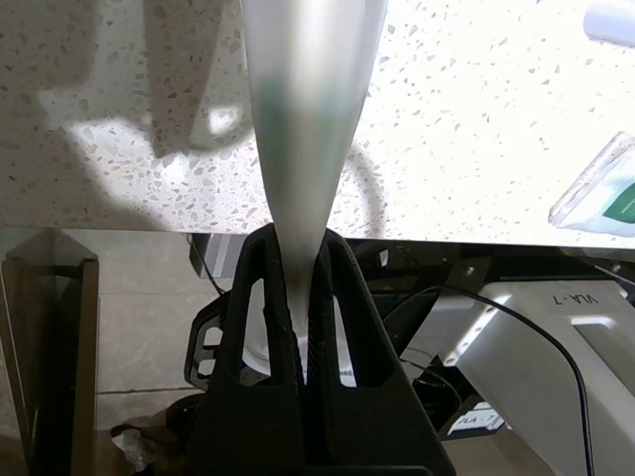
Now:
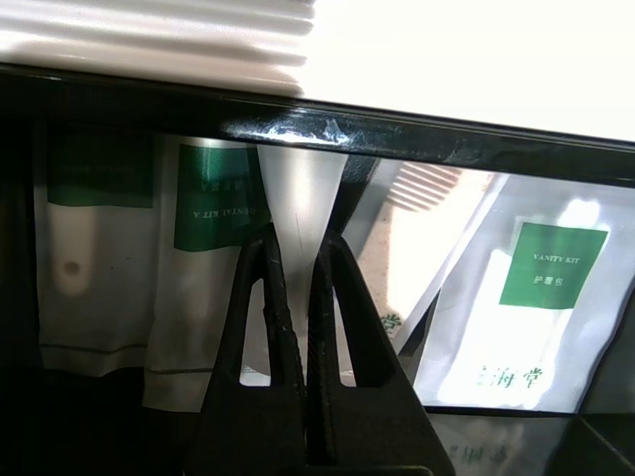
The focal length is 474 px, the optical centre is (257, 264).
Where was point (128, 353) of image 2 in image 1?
out of view
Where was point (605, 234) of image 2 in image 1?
out of view
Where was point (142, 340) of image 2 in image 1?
out of view
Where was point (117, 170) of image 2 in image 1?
out of view
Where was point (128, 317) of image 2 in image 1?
out of view
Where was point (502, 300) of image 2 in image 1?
out of view
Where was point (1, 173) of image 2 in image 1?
out of view
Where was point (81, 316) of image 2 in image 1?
out of view
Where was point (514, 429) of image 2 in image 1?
out of view
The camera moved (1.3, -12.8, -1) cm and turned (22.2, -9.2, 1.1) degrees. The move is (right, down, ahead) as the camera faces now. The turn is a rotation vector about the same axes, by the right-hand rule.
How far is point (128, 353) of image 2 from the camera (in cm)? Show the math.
In image 1: out of view, so can't triangulate
Estimated depth ≈ 15.2 cm
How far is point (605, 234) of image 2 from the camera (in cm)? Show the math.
In image 1: out of view, so can't triangulate
Estimated depth ≈ 14.8 cm
